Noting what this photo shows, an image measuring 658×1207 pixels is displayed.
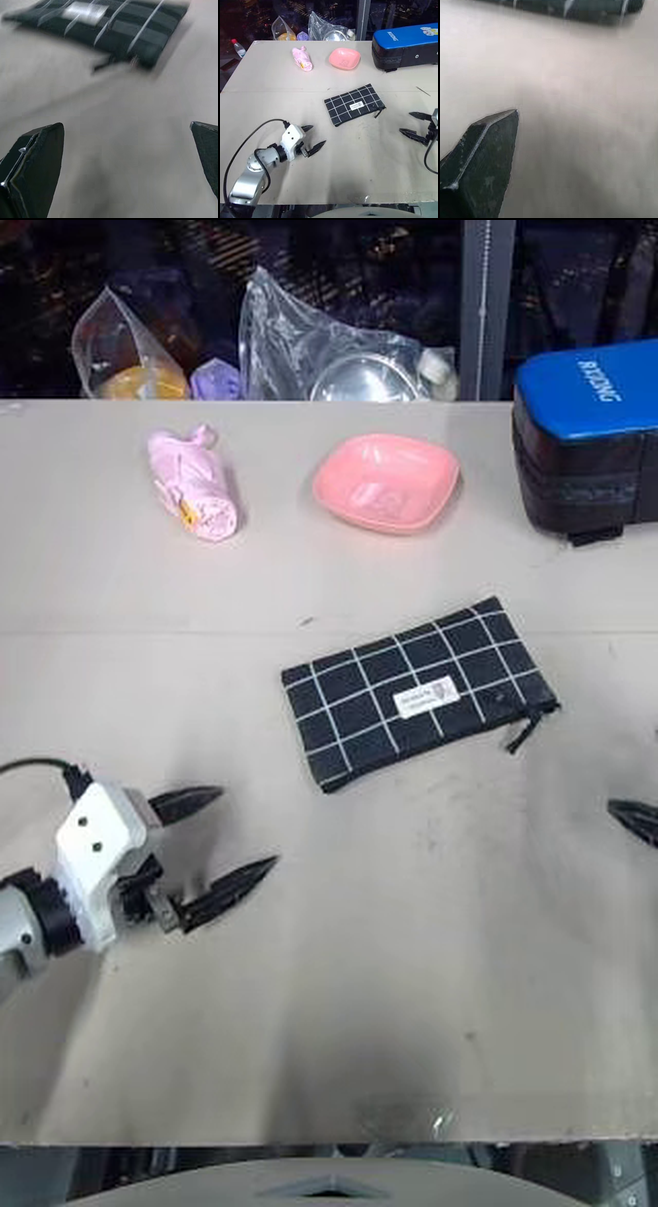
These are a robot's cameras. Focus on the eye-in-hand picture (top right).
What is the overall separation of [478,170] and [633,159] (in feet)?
0.19

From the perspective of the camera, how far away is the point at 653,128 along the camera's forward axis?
95 millimetres

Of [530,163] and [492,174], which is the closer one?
[492,174]

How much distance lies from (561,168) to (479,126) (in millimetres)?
37

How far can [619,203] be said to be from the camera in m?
0.08

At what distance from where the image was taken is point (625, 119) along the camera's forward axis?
100 millimetres

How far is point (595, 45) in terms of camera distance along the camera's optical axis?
125 mm

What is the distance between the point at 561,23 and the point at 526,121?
0.07m

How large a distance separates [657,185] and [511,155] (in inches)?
2.19

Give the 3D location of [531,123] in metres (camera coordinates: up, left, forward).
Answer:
(-0.007, 0.008, 0.107)

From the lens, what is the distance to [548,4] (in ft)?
0.46

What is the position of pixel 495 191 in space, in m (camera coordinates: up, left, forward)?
(-0.026, 0.016, 0.075)

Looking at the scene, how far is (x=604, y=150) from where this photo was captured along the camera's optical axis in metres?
0.09

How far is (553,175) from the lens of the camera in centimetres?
9.3

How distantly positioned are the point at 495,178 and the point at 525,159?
2.4 centimetres

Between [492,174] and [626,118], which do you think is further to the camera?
[626,118]

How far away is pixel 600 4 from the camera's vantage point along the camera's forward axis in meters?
0.13

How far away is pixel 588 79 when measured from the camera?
0.374 ft

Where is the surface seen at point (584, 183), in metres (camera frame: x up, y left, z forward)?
(-0.029, -0.014, 0.089)

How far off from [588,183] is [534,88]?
0.05 m
